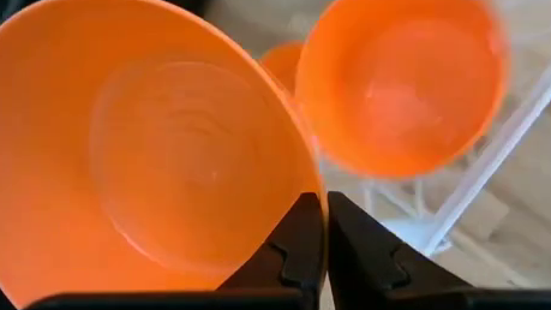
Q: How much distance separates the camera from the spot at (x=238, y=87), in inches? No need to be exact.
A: Seen from the camera, the spot at (x=238, y=87) lies at a depth of 5 inches.
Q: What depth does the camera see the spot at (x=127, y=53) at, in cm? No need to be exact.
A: The spot at (x=127, y=53) lies at roughly 13 centimetres from the camera.
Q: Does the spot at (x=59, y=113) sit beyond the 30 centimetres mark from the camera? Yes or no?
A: No
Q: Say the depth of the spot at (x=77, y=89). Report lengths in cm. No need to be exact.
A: Relative to the camera, the spot at (x=77, y=89) sits at a depth of 14 centimetres.
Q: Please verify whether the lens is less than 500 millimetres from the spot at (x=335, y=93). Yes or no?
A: Yes
